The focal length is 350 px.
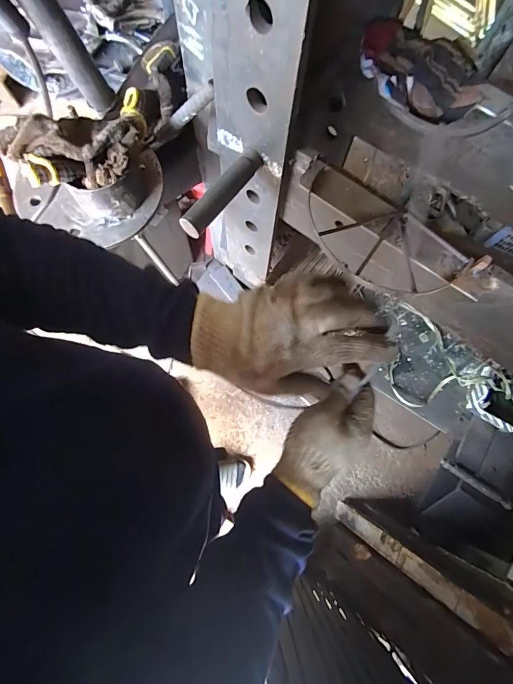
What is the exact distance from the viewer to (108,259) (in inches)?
13.38

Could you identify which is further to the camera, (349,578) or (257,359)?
(349,578)

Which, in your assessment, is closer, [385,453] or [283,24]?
[283,24]

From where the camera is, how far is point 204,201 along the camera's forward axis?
493 mm

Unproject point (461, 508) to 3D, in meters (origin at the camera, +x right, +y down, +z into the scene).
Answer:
(0.626, 0.508, 1.070)

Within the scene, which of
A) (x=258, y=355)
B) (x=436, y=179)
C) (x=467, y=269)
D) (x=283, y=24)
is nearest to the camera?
(x=258, y=355)

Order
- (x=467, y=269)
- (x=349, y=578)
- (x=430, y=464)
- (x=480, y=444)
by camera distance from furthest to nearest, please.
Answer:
1. (x=430, y=464)
2. (x=349, y=578)
3. (x=480, y=444)
4. (x=467, y=269)

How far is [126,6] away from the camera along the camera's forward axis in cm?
71.6

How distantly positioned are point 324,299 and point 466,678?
2.944 ft

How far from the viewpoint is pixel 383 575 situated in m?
0.946

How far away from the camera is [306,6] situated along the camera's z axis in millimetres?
317

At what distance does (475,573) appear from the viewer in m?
0.906

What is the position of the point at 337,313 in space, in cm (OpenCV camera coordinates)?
(6.9, -2.4, 29.7)

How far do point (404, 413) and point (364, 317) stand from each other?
1176 millimetres

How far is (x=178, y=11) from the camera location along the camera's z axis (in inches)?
19.52

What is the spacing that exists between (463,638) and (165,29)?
1353mm

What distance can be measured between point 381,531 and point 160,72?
122.6 centimetres

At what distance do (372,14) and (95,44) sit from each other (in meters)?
0.542

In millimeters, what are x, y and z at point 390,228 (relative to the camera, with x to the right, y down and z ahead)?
(174, -147, 456)

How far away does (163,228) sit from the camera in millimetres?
1080

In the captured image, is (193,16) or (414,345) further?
(414,345)

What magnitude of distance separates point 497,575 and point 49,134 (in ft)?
4.429

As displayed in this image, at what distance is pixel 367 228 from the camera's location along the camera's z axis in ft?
1.493
